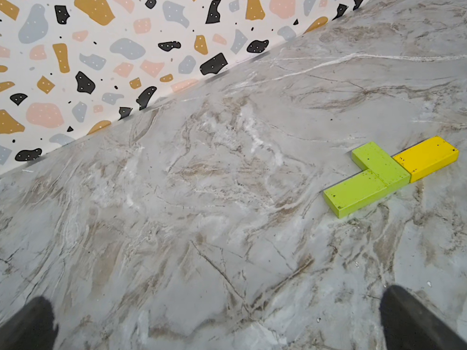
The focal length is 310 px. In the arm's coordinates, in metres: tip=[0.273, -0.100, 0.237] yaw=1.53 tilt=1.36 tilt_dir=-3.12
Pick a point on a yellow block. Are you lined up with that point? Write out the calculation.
Yellow block: pixel (425, 157)
Going straight down, the gripper lands: below the picture
Offset right in the picture ≈ 0.202 m
Offset up in the picture ≈ 0.213 m
Picture right, in the arm's axes = (cos(yaw), sin(yaw)) = (cos(1.53), sin(1.53)) = (0.041, 0.999)
Picture up, in the arm's axes = (-sin(yaw), cos(yaw)) = (-0.999, 0.041)
Move = offset right × picture right + offset up × picture up = 0.202 × (0.041, 0.999) + 0.213 × (-0.999, 0.041) = (-0.205, 0.211) m
New position = tip + move = (0.273, -0.100) + (-0.205, 0.211) = (0.068, 0.111) m
Length of the move = √((-0.205)² + 0.211²) = 0.294 m
Lined up (within 0.02 m)? 0.294 ≥ 0.02, so no
